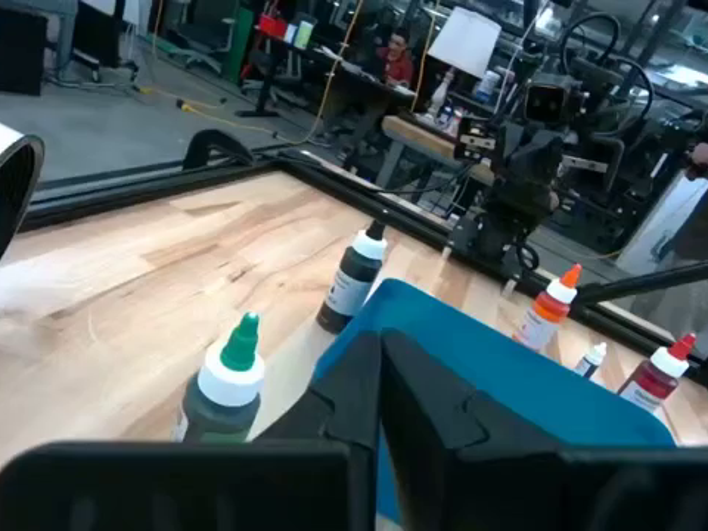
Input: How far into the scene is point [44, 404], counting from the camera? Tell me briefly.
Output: The depth is 26 centimetres.
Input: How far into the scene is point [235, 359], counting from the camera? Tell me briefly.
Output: The depth is 20 centimetres.
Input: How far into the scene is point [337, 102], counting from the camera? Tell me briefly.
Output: The depth is 365 centimetres.
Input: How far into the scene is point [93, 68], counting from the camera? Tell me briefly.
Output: The depth is 367 centimetres.
